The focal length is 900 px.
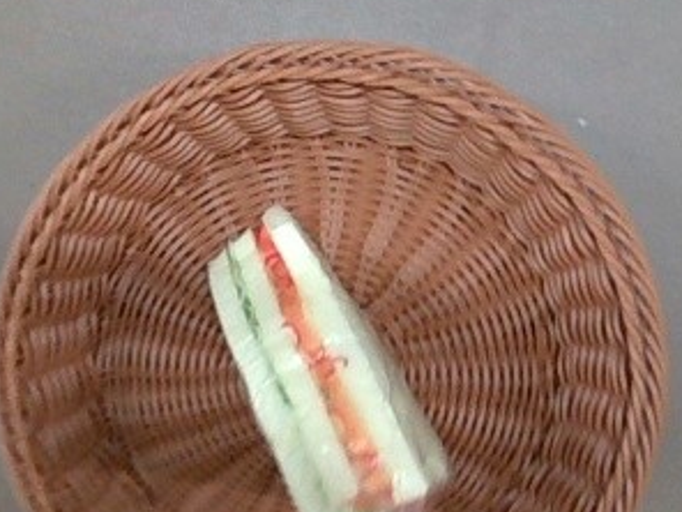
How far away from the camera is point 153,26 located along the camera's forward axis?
0.42 metres

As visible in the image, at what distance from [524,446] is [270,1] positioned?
23.9 cm

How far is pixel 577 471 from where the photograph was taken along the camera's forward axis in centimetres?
40.7

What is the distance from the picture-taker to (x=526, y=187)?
1.275ft

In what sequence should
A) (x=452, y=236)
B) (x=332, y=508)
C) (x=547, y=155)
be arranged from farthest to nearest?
1. (x=452, y=236)
2. (x=547, y=155)
3. (x=332, y=508)

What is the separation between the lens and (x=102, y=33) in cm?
42.1

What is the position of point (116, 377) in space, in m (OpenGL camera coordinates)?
(-0.110, -0.059, -0.429)

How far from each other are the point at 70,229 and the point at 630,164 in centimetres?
25.5

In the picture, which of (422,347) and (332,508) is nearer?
(332,508)

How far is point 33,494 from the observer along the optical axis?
0.40 m

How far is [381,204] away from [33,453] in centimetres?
19.4

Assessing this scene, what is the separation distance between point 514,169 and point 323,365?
0.12 meters

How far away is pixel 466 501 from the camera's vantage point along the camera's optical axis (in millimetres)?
433

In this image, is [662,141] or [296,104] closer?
[296,104]

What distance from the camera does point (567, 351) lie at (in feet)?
1.36

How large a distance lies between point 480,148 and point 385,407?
12.0cm

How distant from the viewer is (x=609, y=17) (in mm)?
418

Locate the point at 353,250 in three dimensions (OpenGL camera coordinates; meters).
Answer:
(0.005, 0.002, -0.412)

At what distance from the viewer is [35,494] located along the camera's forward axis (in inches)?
15.62

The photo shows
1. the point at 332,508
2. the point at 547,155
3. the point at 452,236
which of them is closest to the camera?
the point at 332,508

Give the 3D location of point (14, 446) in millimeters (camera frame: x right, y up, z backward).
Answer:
(-149, -87, -394)

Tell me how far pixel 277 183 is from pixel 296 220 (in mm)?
19

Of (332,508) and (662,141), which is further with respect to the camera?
(662,141)
